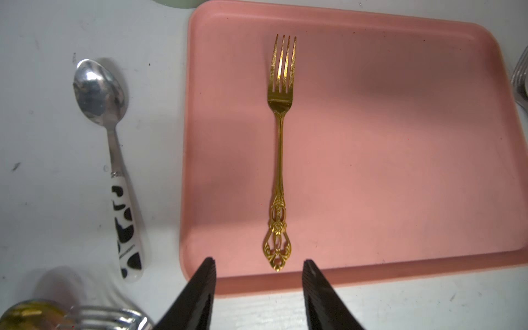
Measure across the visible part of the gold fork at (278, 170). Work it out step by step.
Physical span ≈ 22.3 cm
Opposite edges: (276, 270), (282, 38)
Apparent span = √((282 - 276)² + (270 - 38)²) = 232 px
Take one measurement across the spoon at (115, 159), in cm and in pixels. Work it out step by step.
Physical span ≈ 17.0 cm
Opposite edges: (90, 59), (140, 253)
Apparent span = √((140 - 90)² + (253 - 59)²) = 200 px
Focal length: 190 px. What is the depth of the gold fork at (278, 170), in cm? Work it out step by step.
Distance = focal length · physical span / apparent span = 190 · 22.3 / 232 = 18.3 cm
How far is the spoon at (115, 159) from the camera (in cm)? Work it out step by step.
Distance = focal length · physical span / apparent span = 190 · 17.0 / 200 = 16.1 cm
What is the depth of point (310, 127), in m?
0.195
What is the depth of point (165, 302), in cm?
15.5
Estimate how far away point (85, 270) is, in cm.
15.2
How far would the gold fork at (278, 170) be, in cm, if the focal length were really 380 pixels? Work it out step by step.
Distance = focal length · physical span / apparent span = 380 · 22.3 / 232 = 36.5 cm
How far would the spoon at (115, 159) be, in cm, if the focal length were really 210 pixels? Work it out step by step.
Distance = focal length · physical span / apparent span = 210 · 17.0 / 200 = 17.9 cm
